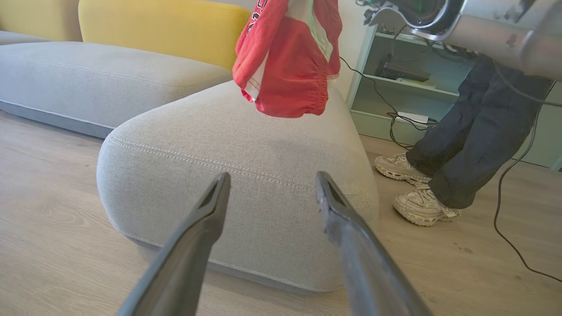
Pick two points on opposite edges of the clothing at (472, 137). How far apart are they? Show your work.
Actual span ~ 41.9 cm
Opposite edges: (432, 190), (510, 89)
Apparent span = sqrt((510 - 432)**2 + (190 - 89)**2) = 128 px
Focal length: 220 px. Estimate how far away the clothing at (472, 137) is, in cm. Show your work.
Distance from the camera = focal length * actual span / apparent span = 220 * 41.9 / 128 = 72.0 cm
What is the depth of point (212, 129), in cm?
43.2
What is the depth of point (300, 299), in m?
0.524
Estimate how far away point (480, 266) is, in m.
0.704
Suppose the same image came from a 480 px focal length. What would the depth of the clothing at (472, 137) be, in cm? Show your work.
Distance from the camera = focal length * actual span / apparent span = 480 * 41.9 / 128 = 157.1 cm
